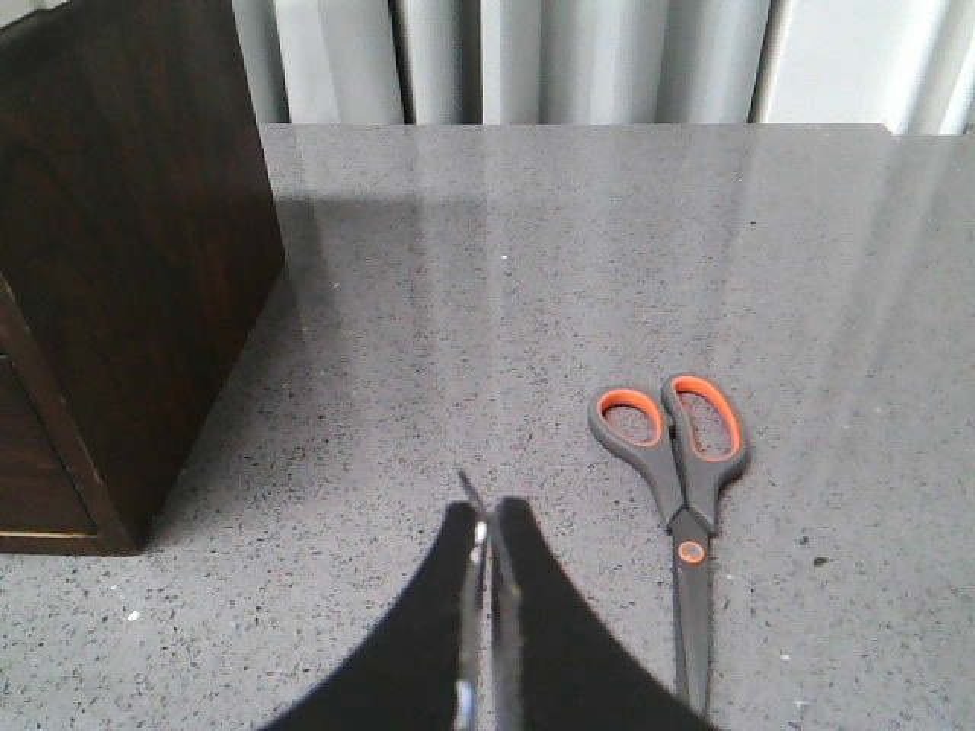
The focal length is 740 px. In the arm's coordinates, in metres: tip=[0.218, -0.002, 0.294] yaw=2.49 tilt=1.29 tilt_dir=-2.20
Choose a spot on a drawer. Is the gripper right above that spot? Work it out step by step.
Drawer: pixel (41, 503)
Spot straight below the gripper: below the image
Offset right in the image ~ -0.195 m
Offset up in the image ~ 0.139 m
Image right, in the arm's axes = (cos(yaw), sin(yaw)) = (cos(2.49), sin(2.49)) = (-0.795, 0.606)
Image up, in the arm's axes = (-sin(yaw), cos(yaw)) = (-0.606, -0.795)
Move = offset right * image right + offset up * image up = -0.195 * (-0.795, 0.606) + 0.139 * (-0.606, -0.795) = (0.071, -0.229) m
Goal = tip + move = (0.218, -0.002) + (0.071, -0.229) = (0.289, -0.231) m
Distance to move = sqrt(0.071**2 + (-0.229)**2) = 0.240 m
Lined up (within 0.02 m)? 0.240 >= 0.02, so no
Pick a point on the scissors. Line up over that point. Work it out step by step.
Scissors: pixel (686, 478)
Spot straight below the gripper: below the image
Offset right in the image ~ 0.079 m
Offset up in the image ~ 0.170 m
Image right, in the arm's axes = (cos(yaw), sin(yaw)) = (cos(2.49), sin(2.49)) = (-0.795, 0.606)
Image up, in the arm's axes = (-sin(yaw), cos(yaw)) = (-0.606, -0.795)
Move = offset right * image right + offset up * image up = 0.079 * (-0.795, 0.606) + 0.170 * (-0.606, -0.795) = (-0.166, -0.087) m
Goal = tip + move = (0.218, -0.002) + (-0.166, -0.087) = (0.052, -0.089) m
Distance to move = sqrt((-0.166)**2 + (-0.087)**2) = 0.187 m
Lined up before moving (within 0.02 m)? 0.187 >= 0.02, so no
